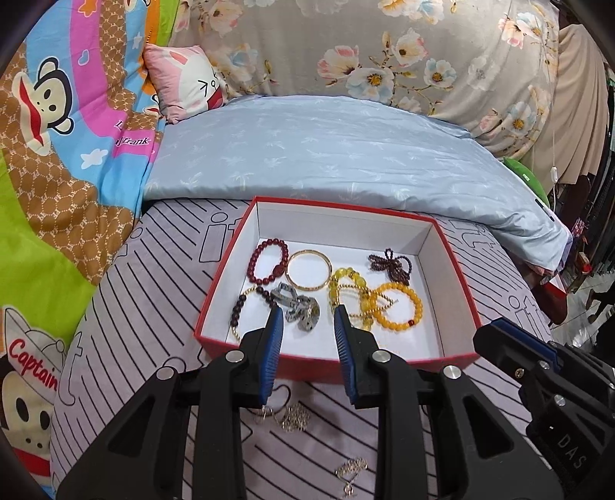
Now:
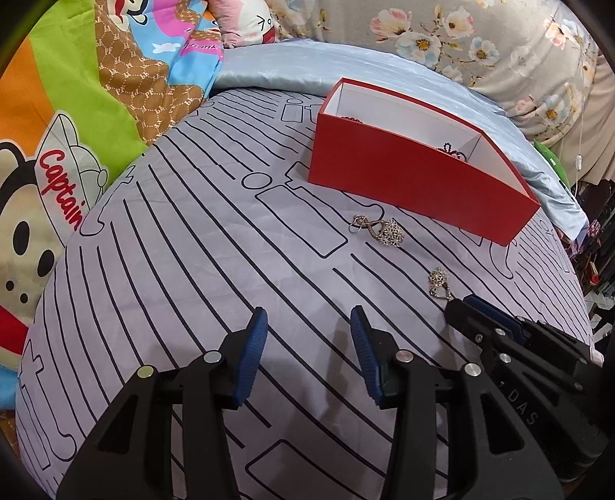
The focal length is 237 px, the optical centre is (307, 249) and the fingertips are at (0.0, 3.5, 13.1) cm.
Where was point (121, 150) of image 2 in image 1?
[66, 313]
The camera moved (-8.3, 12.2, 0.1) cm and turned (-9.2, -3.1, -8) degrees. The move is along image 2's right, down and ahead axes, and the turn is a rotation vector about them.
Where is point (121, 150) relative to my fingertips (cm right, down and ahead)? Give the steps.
In image 1: (66, 313)
Lens distortion: too large to triangulate
Depth by eye ≈ 18.9 cm
Right of the camera ≈ -21.2 cm
Down from the camera ≈ -11.3 cm
From the fingertips = (right, down, depth) − fingertips = (-21.2, -11.3, 18.9) − (0.0, 3.5, 13.1) = (-21.2, -14.8, 5.8) cm
Between the fingers? no
